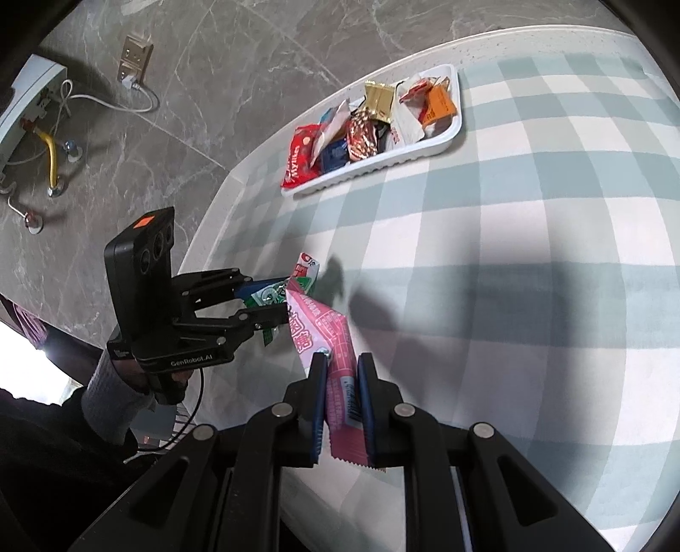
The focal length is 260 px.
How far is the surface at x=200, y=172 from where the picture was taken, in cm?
roughly 59.7 cm
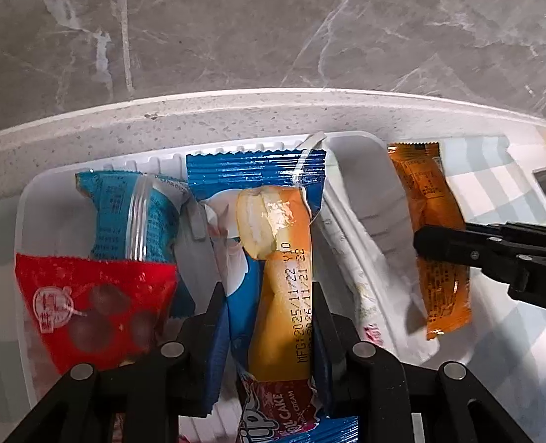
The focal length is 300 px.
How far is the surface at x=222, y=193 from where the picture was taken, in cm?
roughly 11.1 cm
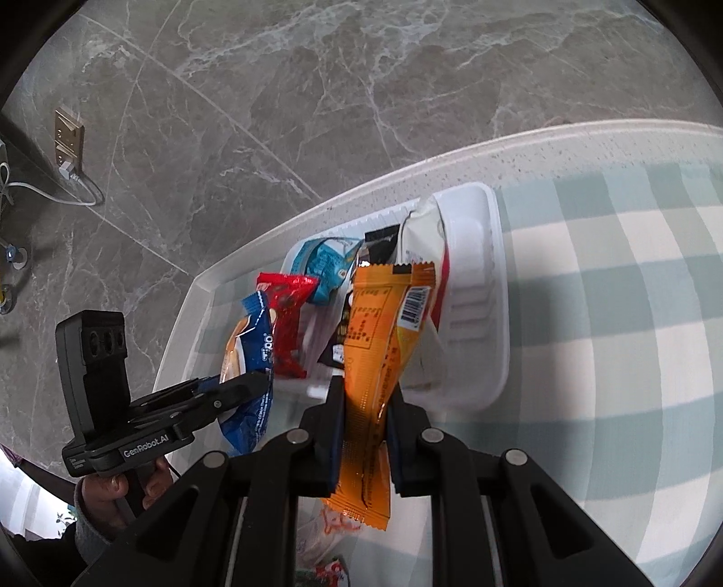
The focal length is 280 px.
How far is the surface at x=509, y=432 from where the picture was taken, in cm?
roughly 14.8 cm
